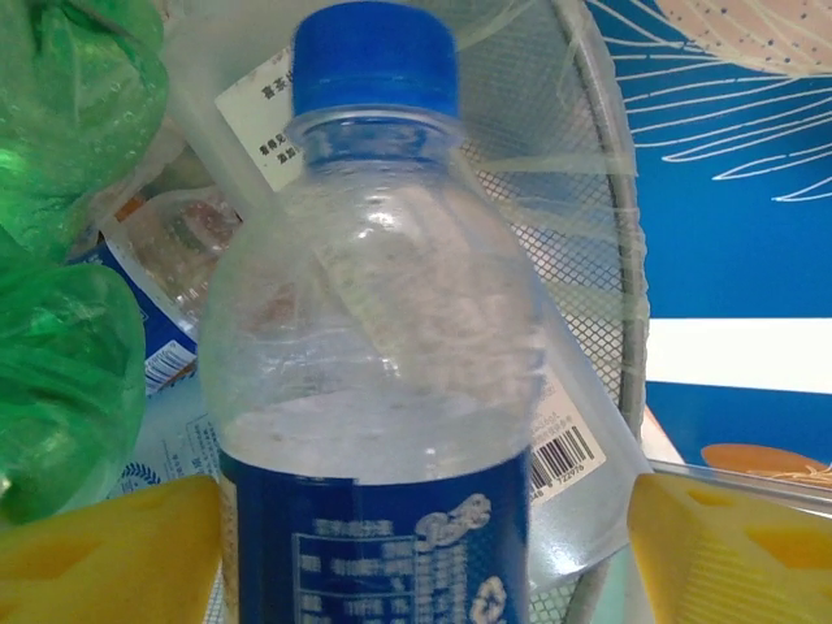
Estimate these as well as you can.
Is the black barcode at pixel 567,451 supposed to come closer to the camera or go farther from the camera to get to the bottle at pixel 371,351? Closer
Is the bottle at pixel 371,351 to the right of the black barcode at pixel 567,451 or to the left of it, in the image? Left
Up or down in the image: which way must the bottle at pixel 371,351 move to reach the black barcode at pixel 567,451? Down
